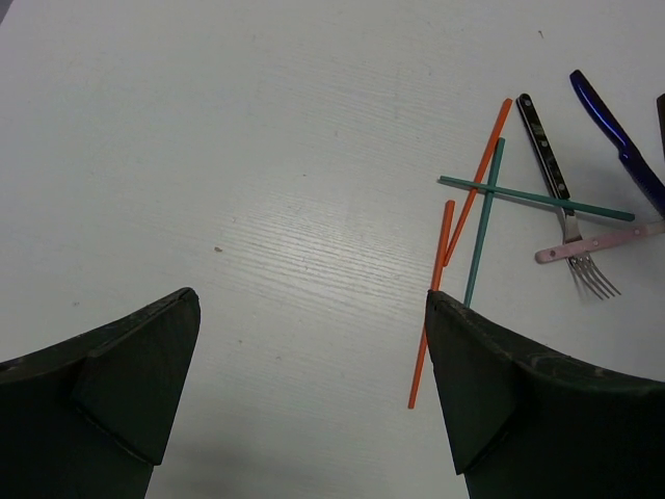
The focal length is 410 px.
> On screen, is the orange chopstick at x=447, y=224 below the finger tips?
No.
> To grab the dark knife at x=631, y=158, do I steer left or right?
The answer is right.
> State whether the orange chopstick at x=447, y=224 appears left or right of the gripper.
I'd say right.
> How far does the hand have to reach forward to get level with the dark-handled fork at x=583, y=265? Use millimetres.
Still 153 mm.
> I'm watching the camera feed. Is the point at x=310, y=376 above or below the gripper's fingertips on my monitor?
In the camera image, the point at x=310, y=376 is below the gripper's fingertips.
